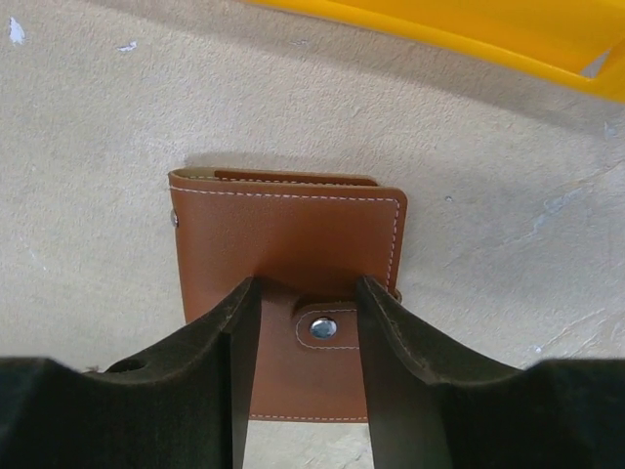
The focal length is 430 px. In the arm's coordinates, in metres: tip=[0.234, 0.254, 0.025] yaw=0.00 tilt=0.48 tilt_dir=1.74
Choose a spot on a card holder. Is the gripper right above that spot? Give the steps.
Card holder: at (300, 230)
Going straight down, the gripper lands at: (309, 278)
Gap right in the picture ≈ -0.003 m
Gap up in the picture ≈ 0.019 m
Picture right, in the arm's axes = (cos(yaw), sin(yaw)) = (cos(0.00), sin(0.00)) = (1.000, 0.000)
Picture up, in the arm's axes = (-sin(yaw), cos(yaw)) = (0.000, 1.000)
Move = gap right × picture right + gap up × picture up = -0.003 × (1.000, 0.000) + 0.019 × (0.000, 1.000) = (-0.003, 0.019) m
New position = tip + move = (0.234, 0.254) + (-0.003, 0.019) = (0.231, 0.273) m
Length of the move = √((-0.003)² + 0.019²) = 0.019 m
Lined up (within 0.02 m)? 0.019 < 0.02, so yes
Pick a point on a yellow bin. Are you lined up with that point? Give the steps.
Yellow bin: at (613, 48)
Going straight down, the gripper lands at: (309, 278)
Gap right in the picture ≈ 0.069 m
Gap up in the picture ≈ 0.076 m
Picture right, in the arm's axes = (cos(yaw), sin(yaw)) = (cos(0.00), sin(0.00)) = (1.000, 0.000)
Picture up, in the arm's axes = (-sin(yaw), cos(yaw)) = (0.000, 1.000)
Move = gap right × picture right + gap up × picture up = 0.069 × (1.000, 0.000) + 0.076 × (0.000, 1.000) = (0.069, 0.076) m
New position = tip + move = (0.234, 0.254) + (0.069, 0.076) = (0.303, 0.330) m
Length of the move = √(0.069² + 0.076²) = 0.103 m
Lined up (within 0.02 m)? 0.103 ≥ 0.02, so no
